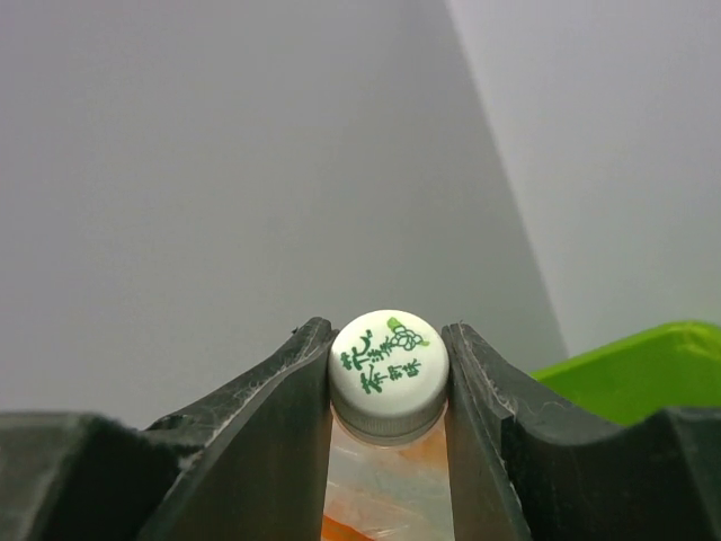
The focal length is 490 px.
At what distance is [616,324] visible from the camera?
593 mm

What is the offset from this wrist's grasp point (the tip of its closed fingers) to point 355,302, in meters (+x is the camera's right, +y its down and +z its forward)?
(-0.014, 0.021, 0.457)

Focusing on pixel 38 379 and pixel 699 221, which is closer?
pixel 699 221

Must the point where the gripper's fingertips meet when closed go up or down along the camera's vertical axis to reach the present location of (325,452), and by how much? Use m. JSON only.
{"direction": "down", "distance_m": 0.026}

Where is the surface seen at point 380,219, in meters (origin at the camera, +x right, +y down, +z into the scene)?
(0.025, -0.063, 0.599)

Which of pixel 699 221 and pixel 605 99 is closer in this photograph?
pixel 699 221

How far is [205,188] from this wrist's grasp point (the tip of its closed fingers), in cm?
42.3

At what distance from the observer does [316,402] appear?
10.6 centimetres

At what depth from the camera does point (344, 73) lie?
1.818 feet

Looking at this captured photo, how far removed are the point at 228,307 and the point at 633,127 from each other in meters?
0.457

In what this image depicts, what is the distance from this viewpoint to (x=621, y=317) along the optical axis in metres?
0.578

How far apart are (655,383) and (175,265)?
535 millimetres

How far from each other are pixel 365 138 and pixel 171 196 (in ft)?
0.729

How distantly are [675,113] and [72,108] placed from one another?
54.6 centimetres

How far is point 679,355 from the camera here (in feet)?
1.612

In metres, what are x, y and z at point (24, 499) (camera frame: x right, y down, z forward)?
(-0.021, 0.014, 0.031)

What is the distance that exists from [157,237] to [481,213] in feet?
1.293

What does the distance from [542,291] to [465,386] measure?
641 mm

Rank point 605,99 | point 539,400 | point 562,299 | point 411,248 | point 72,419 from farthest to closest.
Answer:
point 562,299 → point 411,248 → point 605,99 → point 539,400 → point 72,419

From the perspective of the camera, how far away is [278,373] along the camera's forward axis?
0.098 m

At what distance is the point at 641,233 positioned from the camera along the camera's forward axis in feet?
1.609

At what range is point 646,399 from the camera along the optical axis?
1.702ft

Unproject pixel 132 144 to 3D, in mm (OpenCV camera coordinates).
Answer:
(-222, -123, 495)

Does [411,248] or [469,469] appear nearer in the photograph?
[469,469]

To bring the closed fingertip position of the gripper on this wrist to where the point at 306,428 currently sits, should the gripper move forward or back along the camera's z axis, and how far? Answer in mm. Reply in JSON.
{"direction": "back", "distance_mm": 50}

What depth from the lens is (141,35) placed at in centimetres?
48.0

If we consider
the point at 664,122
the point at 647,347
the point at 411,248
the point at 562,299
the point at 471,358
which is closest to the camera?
the point at 471,358
